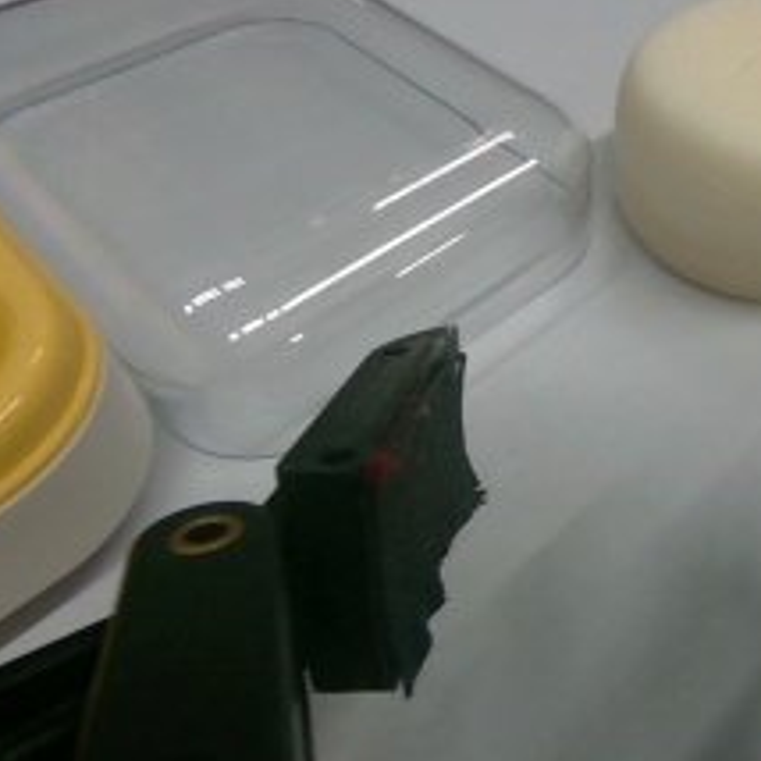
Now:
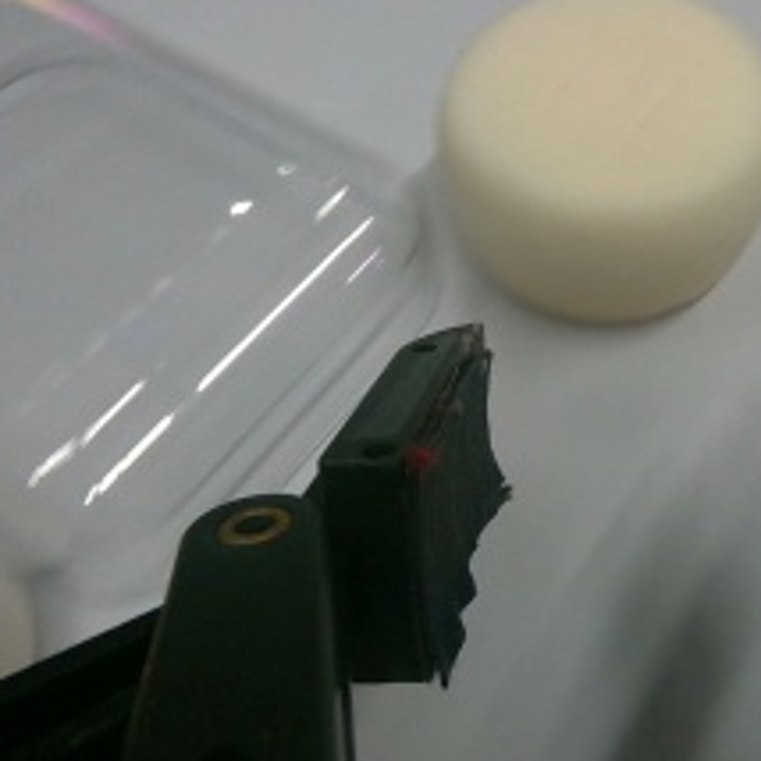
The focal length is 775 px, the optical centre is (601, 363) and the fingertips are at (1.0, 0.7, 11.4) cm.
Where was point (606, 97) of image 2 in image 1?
out of view
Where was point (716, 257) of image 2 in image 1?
out of view
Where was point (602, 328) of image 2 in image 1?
[743, 304]
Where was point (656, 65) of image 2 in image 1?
out of view
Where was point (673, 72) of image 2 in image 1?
out of view
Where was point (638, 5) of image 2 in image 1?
out of view
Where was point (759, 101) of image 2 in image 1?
out of view
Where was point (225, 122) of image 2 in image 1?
[416, 79]
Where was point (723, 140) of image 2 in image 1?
out of view
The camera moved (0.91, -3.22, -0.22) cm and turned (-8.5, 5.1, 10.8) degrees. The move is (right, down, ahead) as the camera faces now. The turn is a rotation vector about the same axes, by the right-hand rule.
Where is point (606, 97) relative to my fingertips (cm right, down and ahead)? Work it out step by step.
Match in image 1: out of view, so can't triangulate
Depth by eye ~ 13.8 cm
Right of the camera = (x - centre x) * depth / focal length = (606 - 601) * 13.8 / 775 = 0.1 cm
Down from the camera = (y - centre y) * depth / focal length = (97 - 363) * 13.8 / 775 = -4.7 cm
Offset = (right, down, depth) - fingertips = (0.1, -4.7, 13.8) - (1.0, 0.7, 11.4) = (-0.9, -5.4, 2.4) cm
Between the fingers? no
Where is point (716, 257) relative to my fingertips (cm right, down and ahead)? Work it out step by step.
Match in image 1: out of view, so can't triangulate
Depth by eye ~ 14.5 cm
Right of the camera = (x - centre x) * depth / focal length = (716 - 601) * 14.5 / 775 = 2.2 cm
Down from the camera = (y - centre y) * depth / focal length = (257 - 363) * 14.5 / 775 = -2.0 cm
Offset = (right, down, depth) - fingertips = (2.2, -2.0, 14.5) - (1.0, 0.7, 11.4) = (1.2, -2.7, 3.1) cm
Between the fingers? no
